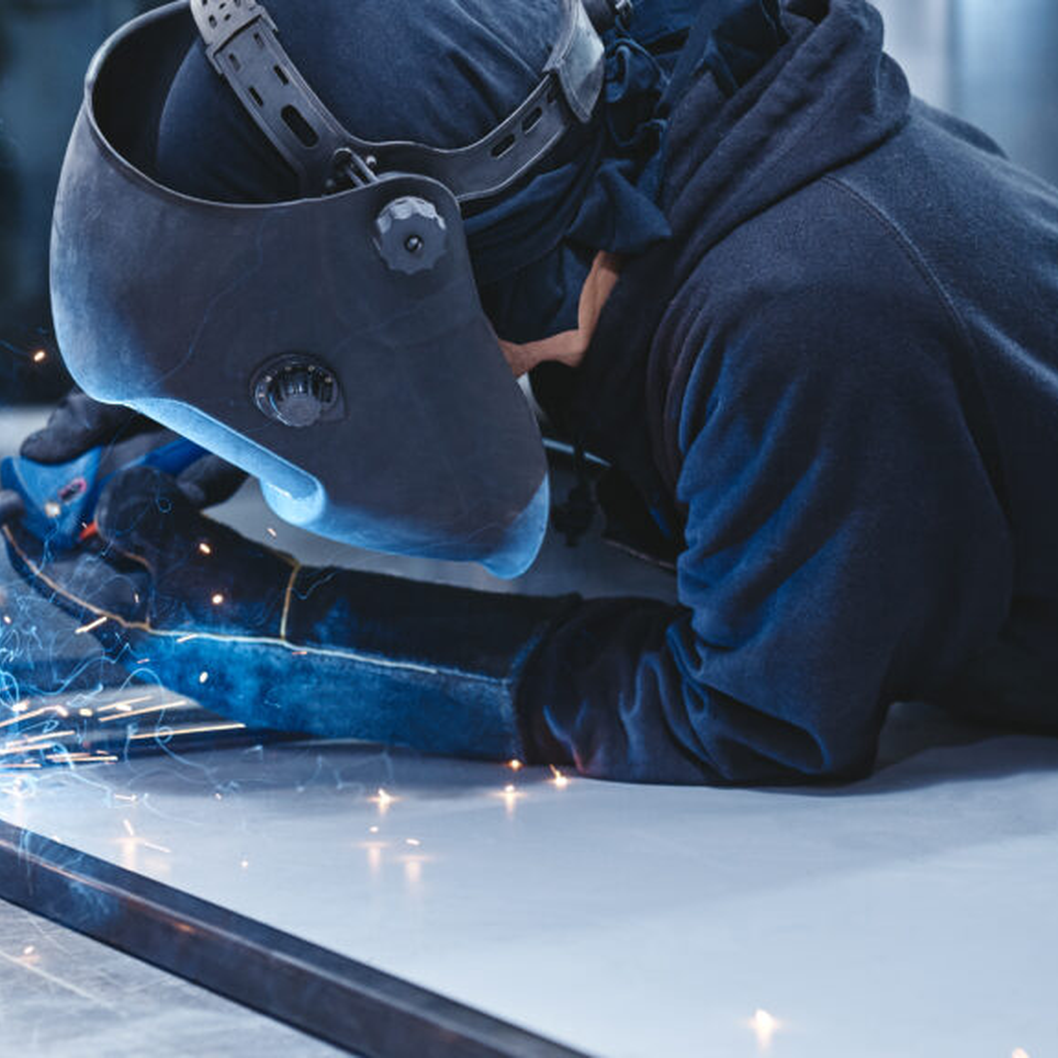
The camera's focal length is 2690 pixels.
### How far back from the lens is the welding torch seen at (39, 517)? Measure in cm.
Measured from the camera, the welding torch seen at (39, 517) is 137.3 centimeters away.

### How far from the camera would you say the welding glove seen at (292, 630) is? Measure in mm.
From the viewpoint of this photo, the welding glove seen at (292, 630) is 1300 millimeters away.

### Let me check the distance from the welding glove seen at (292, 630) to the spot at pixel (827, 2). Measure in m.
A string stretched from the welding glove seen at (292, 630) to the spot at pixel (827, 2) would measure 0.393 meters.

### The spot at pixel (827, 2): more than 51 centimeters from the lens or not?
Yes.

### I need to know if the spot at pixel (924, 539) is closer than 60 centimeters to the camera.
No.

